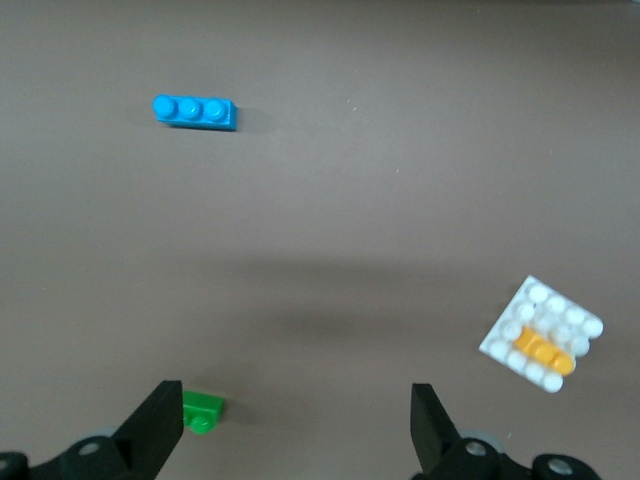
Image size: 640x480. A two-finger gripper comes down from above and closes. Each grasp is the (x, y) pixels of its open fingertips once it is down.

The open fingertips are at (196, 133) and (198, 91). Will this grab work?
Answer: Yes

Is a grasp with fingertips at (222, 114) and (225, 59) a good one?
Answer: No

